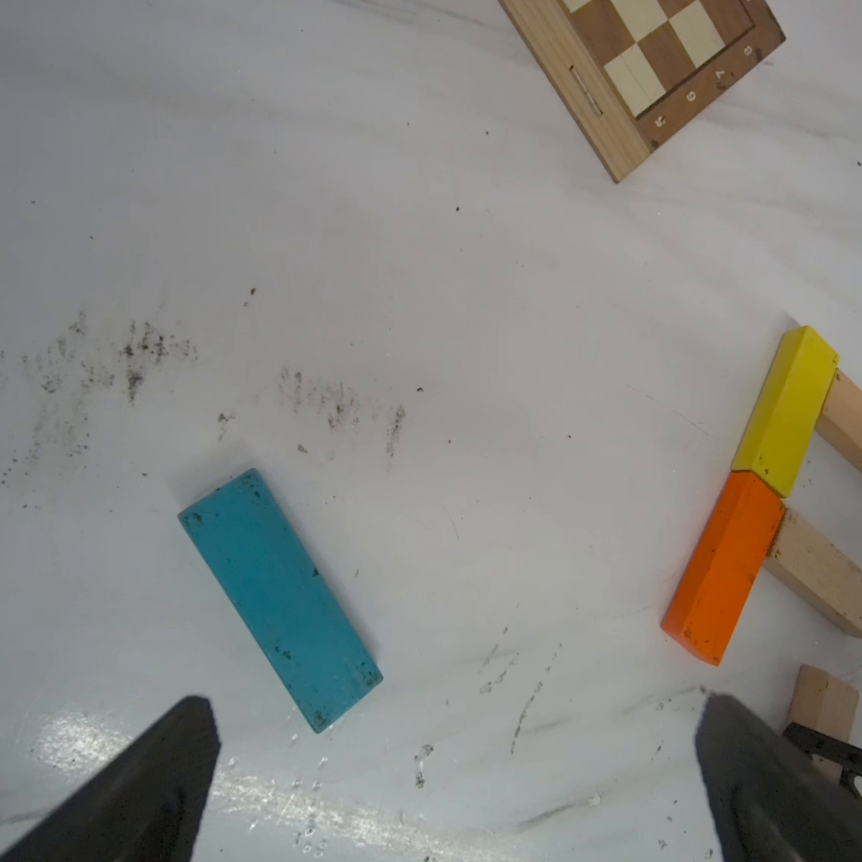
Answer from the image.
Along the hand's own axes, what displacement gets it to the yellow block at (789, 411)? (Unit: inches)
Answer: In the gripper's own frame, the offset from the fingertips to the yellow block at (789, 411) is 7.0 inches right, 0.9 inches down and 7.4 inches forward.
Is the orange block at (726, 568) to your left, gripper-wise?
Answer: no
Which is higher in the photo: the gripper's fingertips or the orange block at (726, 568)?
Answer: In the photo, the orange block at (726, 568) appears higher than the gripper's fingertips.
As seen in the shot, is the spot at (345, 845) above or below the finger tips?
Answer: The spot at (345, 845) appears below the finger tips in the shot.
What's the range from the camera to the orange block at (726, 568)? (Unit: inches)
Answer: From the viewpoint of this photo, the orange block at (726, 568) is 9.9 inches away.
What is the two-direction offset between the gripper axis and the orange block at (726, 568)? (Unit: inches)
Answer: The in-plane displacement from the gripper axis to the orange block at (726, 568) amounts to 5.2 inches right and 3.1 inches down.
